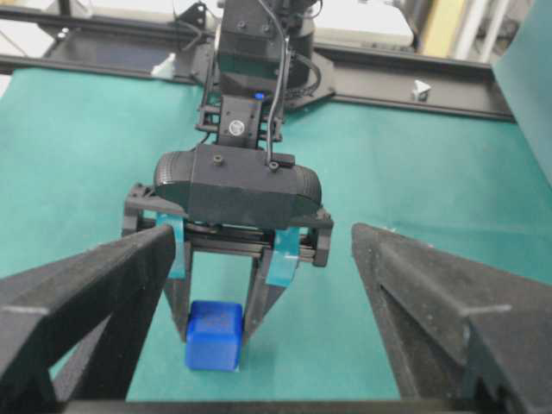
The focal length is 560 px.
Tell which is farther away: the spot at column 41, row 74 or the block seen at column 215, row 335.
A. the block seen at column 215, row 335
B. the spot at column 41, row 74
B. the spot at column 41, row 74
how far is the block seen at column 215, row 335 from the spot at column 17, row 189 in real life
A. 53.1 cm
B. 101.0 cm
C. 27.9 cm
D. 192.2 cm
C. 27.9 cm
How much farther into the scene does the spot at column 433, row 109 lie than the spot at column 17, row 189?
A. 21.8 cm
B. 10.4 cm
A. 21.8 cm
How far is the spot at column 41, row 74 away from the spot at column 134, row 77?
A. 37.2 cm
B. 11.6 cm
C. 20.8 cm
B. 11.6 cm
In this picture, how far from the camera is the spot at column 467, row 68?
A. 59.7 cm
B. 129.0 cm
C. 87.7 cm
C. 87.7 cm
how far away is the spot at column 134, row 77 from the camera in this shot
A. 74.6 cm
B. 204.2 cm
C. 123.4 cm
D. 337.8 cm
A. 74.6 cm
